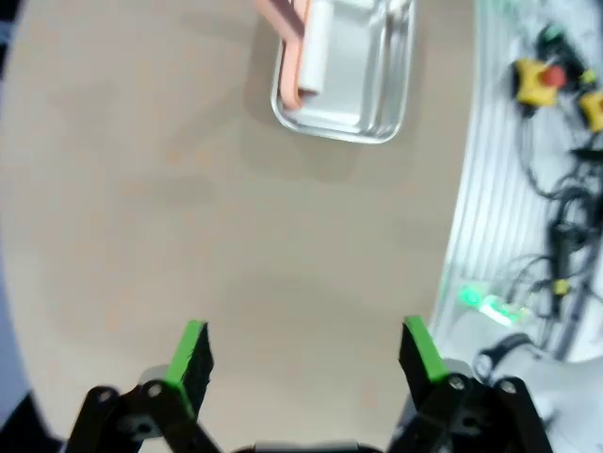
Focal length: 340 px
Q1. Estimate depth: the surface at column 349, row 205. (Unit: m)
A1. 0.38 m, roughly.

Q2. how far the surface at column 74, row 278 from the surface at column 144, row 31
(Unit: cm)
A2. I'd say 30 cm.

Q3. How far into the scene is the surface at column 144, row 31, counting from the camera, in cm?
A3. Looks like 31 cm.

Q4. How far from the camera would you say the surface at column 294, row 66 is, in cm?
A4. About 28 cm from the camera.

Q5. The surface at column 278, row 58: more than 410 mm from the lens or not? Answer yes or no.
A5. No

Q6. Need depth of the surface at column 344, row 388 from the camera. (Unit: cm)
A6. I'd say 44 cm.

